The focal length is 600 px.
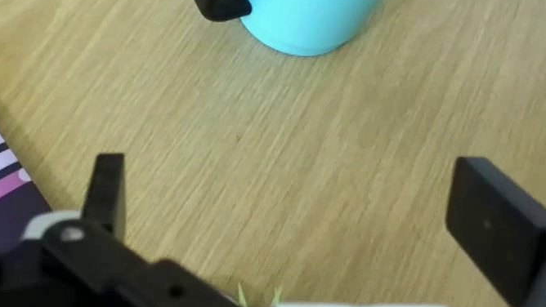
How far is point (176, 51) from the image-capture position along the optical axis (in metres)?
0.371

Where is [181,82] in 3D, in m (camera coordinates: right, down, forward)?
(-0.056, -0.044, 0.362)

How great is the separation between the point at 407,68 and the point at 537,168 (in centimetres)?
9.9

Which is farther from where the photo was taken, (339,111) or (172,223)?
(339,111)

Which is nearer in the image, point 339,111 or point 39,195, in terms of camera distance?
point 39,195

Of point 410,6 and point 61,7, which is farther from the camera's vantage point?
point 410,6

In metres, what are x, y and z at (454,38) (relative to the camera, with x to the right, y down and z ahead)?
(0.125, -0.081, 0.437)

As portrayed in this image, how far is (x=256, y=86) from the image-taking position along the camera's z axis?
0.376 meters

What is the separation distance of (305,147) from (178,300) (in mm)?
279

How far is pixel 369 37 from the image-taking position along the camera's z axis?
1.370 feet

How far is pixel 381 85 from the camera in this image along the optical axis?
15.84 inches

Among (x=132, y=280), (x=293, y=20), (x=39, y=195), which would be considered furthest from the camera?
(x=293, y=20)

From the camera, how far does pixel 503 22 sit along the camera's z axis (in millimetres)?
457

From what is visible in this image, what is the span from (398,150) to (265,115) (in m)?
0.084

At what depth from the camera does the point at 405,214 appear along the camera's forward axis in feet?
1.198

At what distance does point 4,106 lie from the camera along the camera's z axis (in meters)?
0.324

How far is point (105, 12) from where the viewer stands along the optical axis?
0.369 m

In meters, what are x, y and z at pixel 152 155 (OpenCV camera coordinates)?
(-0.069, 0.001, 0.336)

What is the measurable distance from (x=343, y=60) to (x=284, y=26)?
56mm

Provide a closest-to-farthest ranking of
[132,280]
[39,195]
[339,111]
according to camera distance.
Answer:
[132,280]
[39,195]
[339,111]

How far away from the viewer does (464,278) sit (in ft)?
1.174

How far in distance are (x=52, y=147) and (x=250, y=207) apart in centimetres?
11.5

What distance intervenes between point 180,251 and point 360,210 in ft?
0.353
